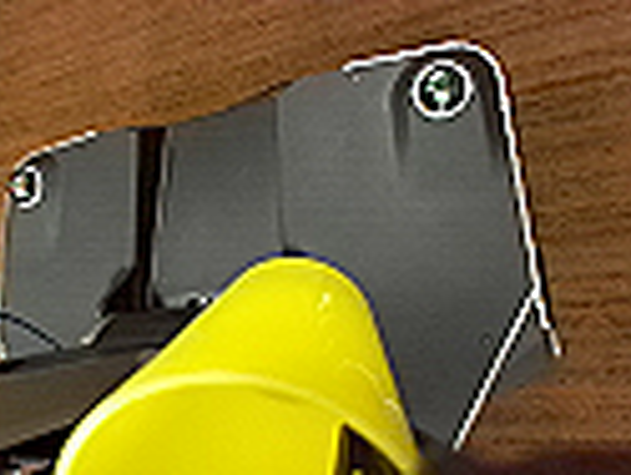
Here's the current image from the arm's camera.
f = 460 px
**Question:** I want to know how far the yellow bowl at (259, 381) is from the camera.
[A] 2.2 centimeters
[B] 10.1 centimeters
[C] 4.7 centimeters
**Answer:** [B]

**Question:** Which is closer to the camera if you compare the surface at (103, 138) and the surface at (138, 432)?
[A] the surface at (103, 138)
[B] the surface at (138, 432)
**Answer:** [B]

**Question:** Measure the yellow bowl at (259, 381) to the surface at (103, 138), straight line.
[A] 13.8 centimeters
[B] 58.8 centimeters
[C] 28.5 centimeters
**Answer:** [B]

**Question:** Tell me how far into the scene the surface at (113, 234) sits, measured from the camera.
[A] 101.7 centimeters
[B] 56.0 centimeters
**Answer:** [B]

